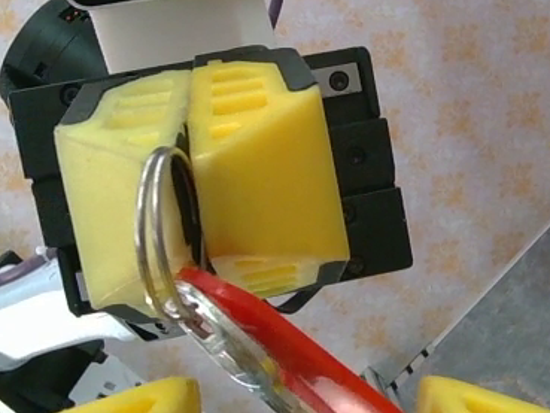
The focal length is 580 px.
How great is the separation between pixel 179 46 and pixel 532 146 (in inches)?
27.13

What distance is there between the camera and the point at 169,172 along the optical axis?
0.281 feet

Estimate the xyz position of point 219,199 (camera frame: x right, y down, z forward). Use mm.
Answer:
(-8, -1, 88)

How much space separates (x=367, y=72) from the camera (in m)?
0.176

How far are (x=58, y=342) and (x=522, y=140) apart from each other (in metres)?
0.613

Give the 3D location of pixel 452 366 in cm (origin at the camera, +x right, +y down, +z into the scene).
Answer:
(20.4, 18.3, 66.6)

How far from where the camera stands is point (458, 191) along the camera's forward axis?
0.760m

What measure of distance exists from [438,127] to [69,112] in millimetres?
673

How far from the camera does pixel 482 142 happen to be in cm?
74.5

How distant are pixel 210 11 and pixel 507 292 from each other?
0.604 meters

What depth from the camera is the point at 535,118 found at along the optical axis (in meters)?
0.742

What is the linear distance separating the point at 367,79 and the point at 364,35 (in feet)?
1.850

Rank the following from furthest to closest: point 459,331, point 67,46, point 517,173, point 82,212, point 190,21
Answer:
point 517,173 > point 459,331 > point 67,46 > point 190,21 > point 82,212

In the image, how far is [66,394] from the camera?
46.7cm

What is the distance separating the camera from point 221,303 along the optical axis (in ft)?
0.259

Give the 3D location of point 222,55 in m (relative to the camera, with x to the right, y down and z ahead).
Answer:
(-0.014, -0.042, 0.160)

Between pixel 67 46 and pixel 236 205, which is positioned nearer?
pixel 236 205

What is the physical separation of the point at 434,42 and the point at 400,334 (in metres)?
0.394

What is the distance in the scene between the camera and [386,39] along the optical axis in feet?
2.325

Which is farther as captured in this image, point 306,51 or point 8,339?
point 306,51

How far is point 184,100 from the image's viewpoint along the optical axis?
4.66 inches

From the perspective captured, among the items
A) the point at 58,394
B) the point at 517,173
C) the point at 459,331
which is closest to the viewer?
the point at 58,394

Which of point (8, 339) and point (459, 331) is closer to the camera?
point (8, 339)
